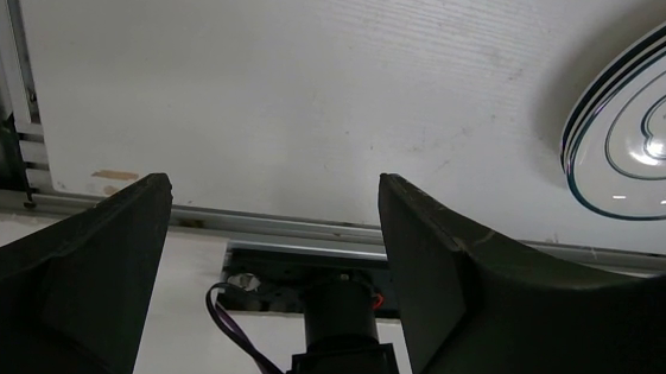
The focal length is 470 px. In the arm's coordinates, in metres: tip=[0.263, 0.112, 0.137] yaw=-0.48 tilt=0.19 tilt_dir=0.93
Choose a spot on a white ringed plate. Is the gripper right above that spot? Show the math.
White ringed plate: pixel (620, 151)
Spot straight below the gripper: (270, 10)
Gap right in the image ~ 0.231 m
Gap up in the image ~ -0.102 m
Image right, in the arm's axes = (cos(yaw), sin(yaw)) = (cos(-0.48), sin(-0.48)) = (0.887, -0.462)
Image up, in the arm's axes = (-sin(yaw), cos(yaw)) = (0.462, 0.887)
Move = gap right * image right + gap up * image up = 0.231 * (0.887, -0.462) + (-0.102) * (0.462, 0.887) = (0.158, -0.197) m
New position = tip + move = (0.263, 0.112) + (0.158, -0.197) = (0.421, -0.085) m
Distance to move = sqrt(0.158**2 + (-0.197)**2) = 0.253 m
Lined up (within 0.02 m)? 0.253 >= 0.02, so no
